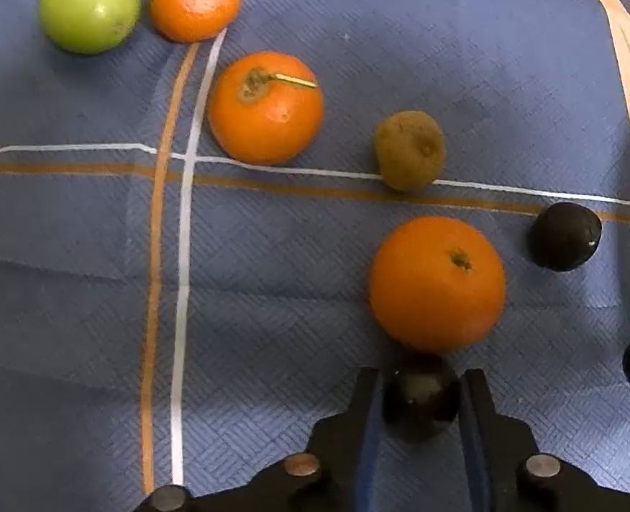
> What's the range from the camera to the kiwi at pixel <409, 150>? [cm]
~13.3 cm
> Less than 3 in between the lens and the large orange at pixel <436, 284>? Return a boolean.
false
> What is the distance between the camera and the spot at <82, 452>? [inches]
~4.7 in
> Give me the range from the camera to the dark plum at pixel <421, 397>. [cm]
~11.4 cm
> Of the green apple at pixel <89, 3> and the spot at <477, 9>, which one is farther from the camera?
the spot at <477, 9>
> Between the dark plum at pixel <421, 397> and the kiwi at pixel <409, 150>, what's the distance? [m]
~0.075 m
